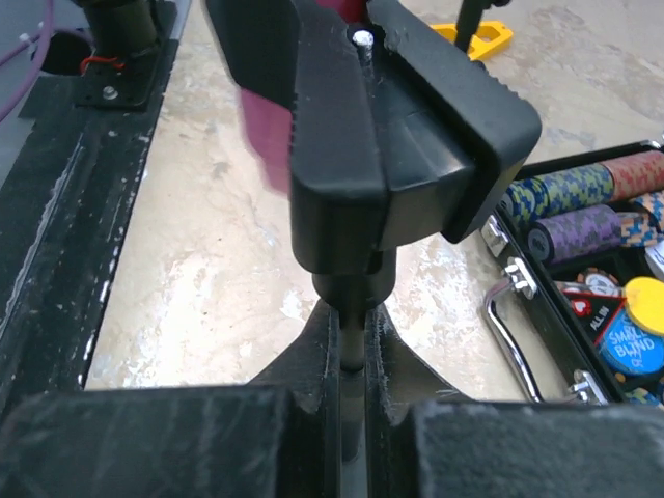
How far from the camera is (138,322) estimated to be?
1.128 ft

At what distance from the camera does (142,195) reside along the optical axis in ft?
1.354

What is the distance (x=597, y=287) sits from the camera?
1.132 ft

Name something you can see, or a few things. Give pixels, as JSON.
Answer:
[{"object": "pink microphone", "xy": [268, 135]}, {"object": "black clip", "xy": [376, 135]}]

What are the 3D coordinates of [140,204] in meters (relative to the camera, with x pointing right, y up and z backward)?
(-0.168, 0.039, -0.406)

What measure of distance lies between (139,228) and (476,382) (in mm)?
301

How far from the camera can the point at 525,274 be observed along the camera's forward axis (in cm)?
33.2

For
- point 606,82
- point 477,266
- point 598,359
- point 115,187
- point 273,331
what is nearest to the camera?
point 598,359

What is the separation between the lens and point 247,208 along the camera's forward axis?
0.408m

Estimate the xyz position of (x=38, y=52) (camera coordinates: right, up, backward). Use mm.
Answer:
(-319, 215, -509)

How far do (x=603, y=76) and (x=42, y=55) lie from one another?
25.74 inches

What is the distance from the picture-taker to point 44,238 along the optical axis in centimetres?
37.8

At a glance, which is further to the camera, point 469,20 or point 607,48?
point 607,48

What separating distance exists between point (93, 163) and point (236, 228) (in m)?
0.153

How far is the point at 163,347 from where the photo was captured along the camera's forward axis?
13.13 inches

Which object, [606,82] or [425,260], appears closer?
[425,260]

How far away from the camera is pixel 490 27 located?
565 mm

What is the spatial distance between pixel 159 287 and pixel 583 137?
45.3 centimetres
